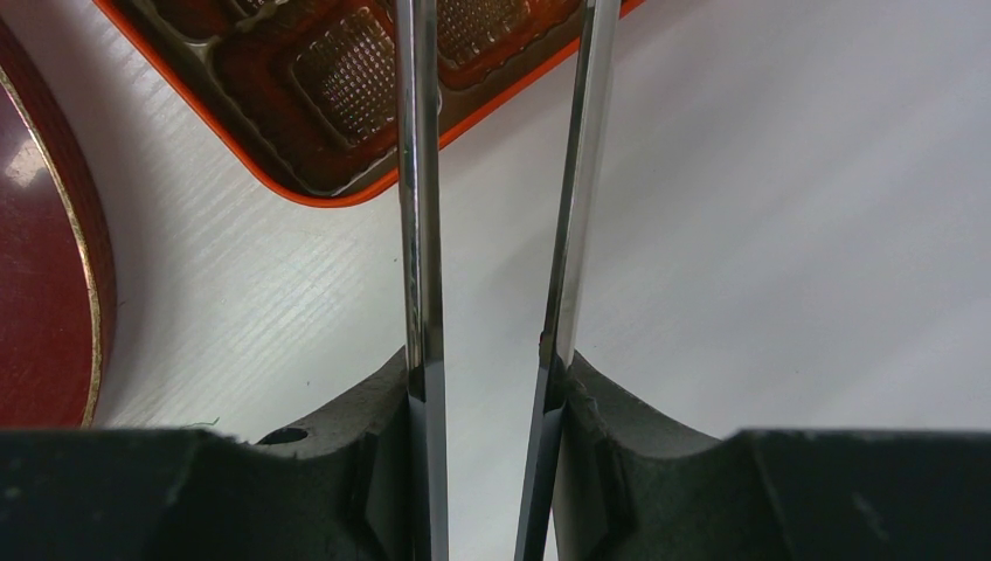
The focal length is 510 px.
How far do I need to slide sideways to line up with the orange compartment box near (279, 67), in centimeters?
From here, 6.4 centimeters to the left.
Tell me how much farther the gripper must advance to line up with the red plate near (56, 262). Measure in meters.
Around 0.034 meters forward.
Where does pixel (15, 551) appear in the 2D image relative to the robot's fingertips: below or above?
In the 2D image, pixel (15, 551) is below the robot's fingertips.
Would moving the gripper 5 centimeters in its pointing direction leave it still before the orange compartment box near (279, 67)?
Yes
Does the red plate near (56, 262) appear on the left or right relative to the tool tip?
I'd say left.
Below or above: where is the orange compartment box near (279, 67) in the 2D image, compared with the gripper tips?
The orange compartment box near (279, 67) appears above the gripper tips in the 2D image.
